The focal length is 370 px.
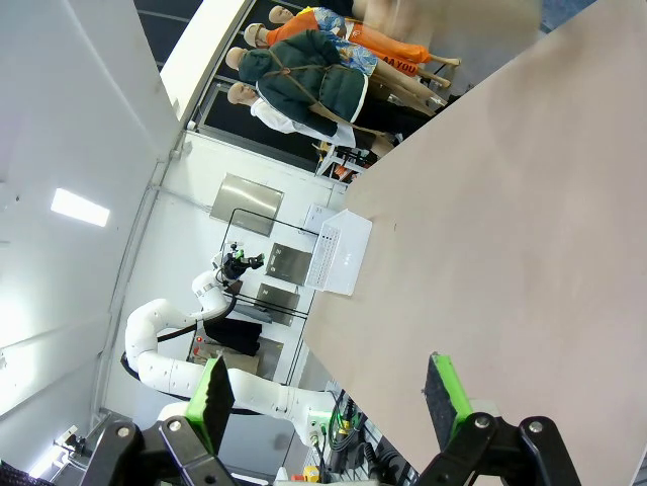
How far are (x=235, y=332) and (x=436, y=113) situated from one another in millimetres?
3080

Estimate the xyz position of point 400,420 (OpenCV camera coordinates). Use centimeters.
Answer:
(10.7, 23.1, 48.2)

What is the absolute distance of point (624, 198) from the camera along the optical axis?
23.6cm

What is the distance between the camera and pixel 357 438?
0.870 meters

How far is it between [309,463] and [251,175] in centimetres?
362.3

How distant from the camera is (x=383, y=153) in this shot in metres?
2.690

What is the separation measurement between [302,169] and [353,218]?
3682 millimetres

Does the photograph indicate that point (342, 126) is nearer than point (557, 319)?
No

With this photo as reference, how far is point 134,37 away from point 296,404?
105.36 inches

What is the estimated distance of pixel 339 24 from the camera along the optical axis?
2.113m

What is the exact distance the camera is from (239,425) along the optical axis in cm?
411.4

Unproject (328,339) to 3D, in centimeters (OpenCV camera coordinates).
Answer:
(0.6, 21.6, 96.5)

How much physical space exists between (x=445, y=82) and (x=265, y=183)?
7.876 feet

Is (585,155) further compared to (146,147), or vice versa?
(146,147)

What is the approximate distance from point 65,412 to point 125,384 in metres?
1.078

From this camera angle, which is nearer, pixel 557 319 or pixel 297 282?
pixel 557 319

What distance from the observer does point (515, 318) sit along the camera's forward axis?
0.339 metres

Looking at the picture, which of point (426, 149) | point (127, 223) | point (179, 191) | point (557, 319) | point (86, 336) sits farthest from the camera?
point (179, 191)

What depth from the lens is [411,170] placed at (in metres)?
0.749

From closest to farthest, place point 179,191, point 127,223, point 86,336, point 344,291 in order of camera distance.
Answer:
point 344,291 → point 86,336 → point 127,223 → point 179,191

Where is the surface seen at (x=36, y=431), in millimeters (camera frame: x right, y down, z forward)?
(-2491, 1493, 2198)

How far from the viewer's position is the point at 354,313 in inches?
32.63

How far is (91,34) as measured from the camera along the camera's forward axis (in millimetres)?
1613
